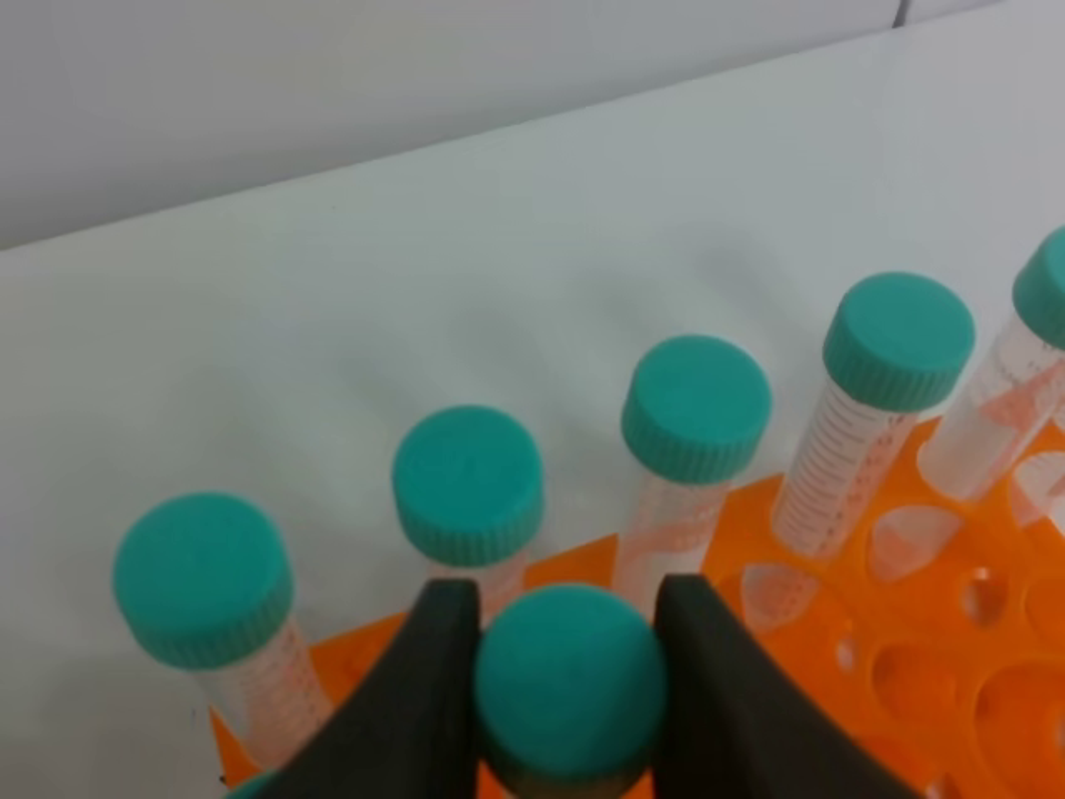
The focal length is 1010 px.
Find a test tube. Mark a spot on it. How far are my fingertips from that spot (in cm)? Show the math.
Where the fingertips would meet: pixel (569, 651), depth ~ 12.4 cm
Test tube: pixel (568, 674), depth ~ 10.4 cm
Forward = object depth - fingertip depth = 10.4 - 12.4 = -2.0 cm
Right of the fingertips ~ -0.1 cm
Down from the fingertips ~ -0.2 cm
Straight-line distance = sqrt(forward**2 + right**2 + down**2) = sqrt((-2.0)**2 + (-0.1)**2 + (-0.2)**2) = 2.0 cm
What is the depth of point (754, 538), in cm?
19.5
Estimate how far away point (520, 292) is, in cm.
30.0
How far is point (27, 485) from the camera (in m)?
0.26
